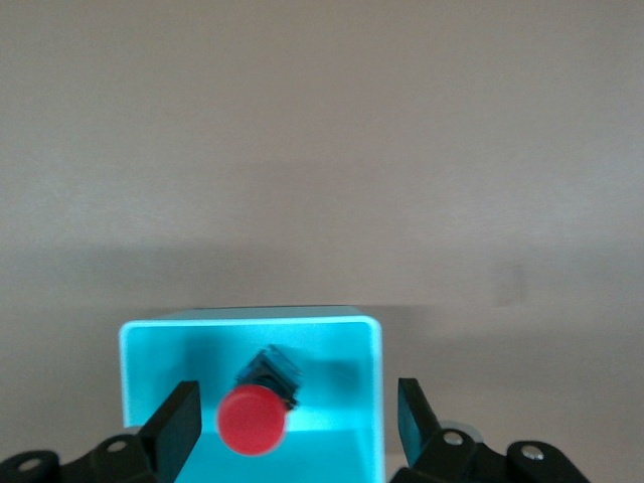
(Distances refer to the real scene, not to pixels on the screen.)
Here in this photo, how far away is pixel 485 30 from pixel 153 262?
0.954 ft

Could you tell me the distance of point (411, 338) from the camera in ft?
0.930

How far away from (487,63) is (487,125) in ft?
0.142

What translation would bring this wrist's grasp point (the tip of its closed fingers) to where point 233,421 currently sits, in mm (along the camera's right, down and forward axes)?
(-38, 31, 41)

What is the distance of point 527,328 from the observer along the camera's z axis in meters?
0.282

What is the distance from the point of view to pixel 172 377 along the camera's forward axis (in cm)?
26.4

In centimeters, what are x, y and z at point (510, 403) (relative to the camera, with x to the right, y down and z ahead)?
(13.6, 11.5, 28.4)

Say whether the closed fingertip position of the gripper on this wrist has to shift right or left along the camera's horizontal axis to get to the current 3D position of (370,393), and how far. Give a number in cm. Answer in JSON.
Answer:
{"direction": "right", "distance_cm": 3.7}

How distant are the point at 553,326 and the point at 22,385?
1.298 ft

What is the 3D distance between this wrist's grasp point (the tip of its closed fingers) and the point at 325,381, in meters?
0.127

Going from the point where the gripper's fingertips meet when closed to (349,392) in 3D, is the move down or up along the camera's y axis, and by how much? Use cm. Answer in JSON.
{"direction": "down", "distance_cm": 4.5}

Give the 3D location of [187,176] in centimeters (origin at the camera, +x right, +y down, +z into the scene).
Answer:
(-10.0, -5.0, 28.2)

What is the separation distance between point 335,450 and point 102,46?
329 millimetres

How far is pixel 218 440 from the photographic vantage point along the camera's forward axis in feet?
0.910

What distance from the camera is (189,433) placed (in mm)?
141

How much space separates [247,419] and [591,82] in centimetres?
31.8

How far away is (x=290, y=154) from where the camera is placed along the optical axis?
0.280 m

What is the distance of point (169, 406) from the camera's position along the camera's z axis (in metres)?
0.131

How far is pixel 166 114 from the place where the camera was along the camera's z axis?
0.280 m

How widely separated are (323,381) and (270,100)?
0.681 feet

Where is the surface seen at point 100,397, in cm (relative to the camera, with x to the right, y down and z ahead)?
(-16.8, 11.4, 28.9)

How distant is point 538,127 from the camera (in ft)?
0.907
